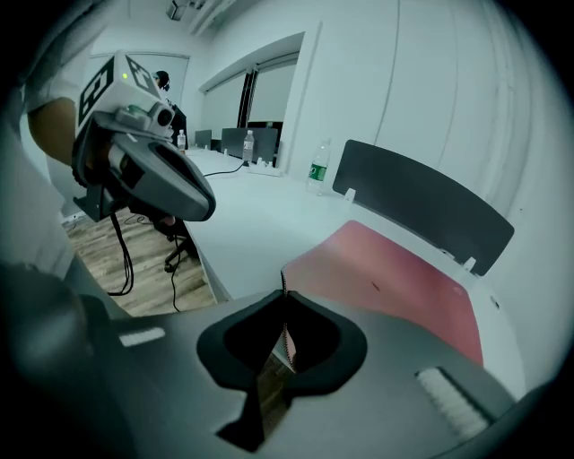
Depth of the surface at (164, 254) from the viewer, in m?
0.975 metres.

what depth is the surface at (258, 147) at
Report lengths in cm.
83.0 centimetres.

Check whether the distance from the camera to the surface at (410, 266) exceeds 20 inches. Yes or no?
No.

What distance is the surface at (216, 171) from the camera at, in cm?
60.6 centimetres.

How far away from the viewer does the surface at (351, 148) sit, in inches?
19.1 inches.

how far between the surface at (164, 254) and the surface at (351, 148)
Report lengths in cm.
157.9 centimetres.

